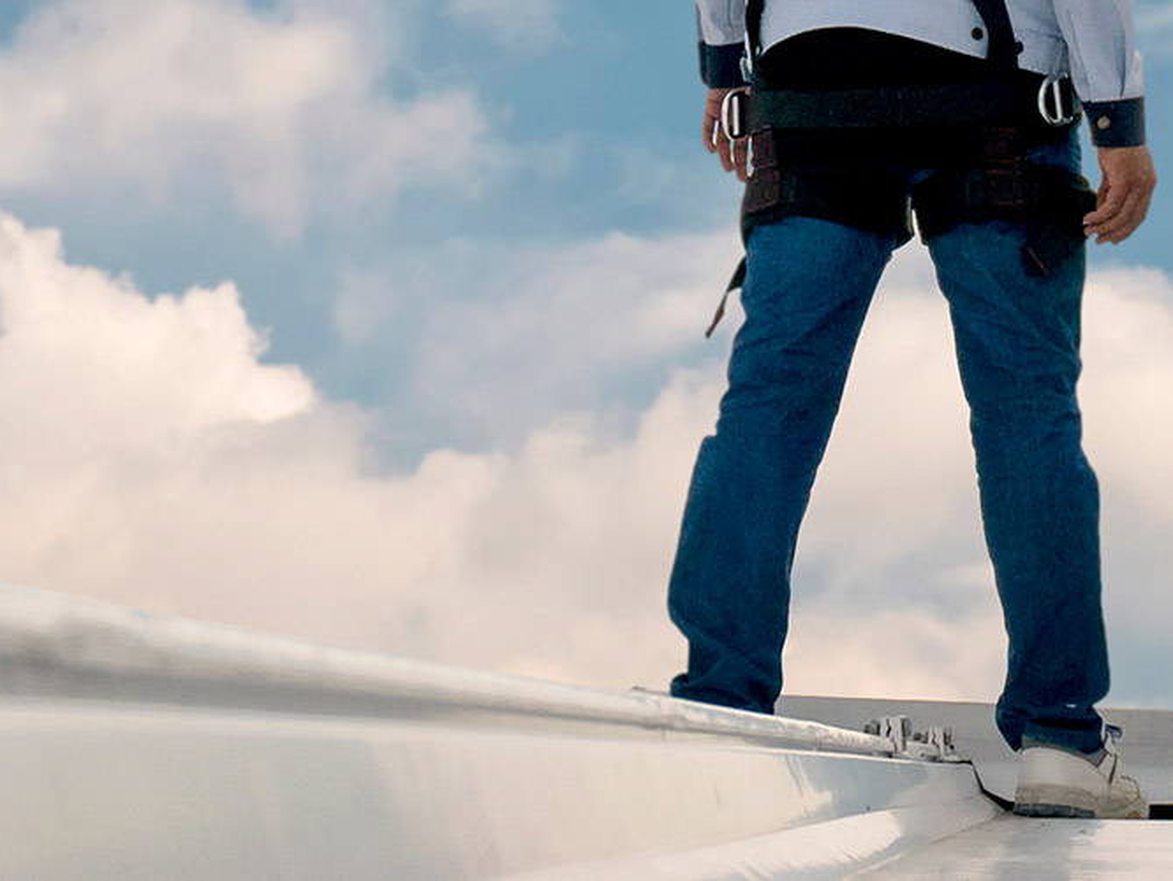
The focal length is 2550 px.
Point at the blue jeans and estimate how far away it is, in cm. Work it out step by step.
Position in the image: (1010, 459)
Edges: (770, 705), (939, 233)
Apparent span = sqrt((939 - 770)^2 + (705 - 233)^2) = 501 px
Physical span: about 67.1 cm
Distance = focal length * physical span / apparent span = 2550 * 67.1 / 501 = 341.5 cm
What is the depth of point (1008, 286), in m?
3.416
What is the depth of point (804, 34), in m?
3.463
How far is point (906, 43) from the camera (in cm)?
339.4
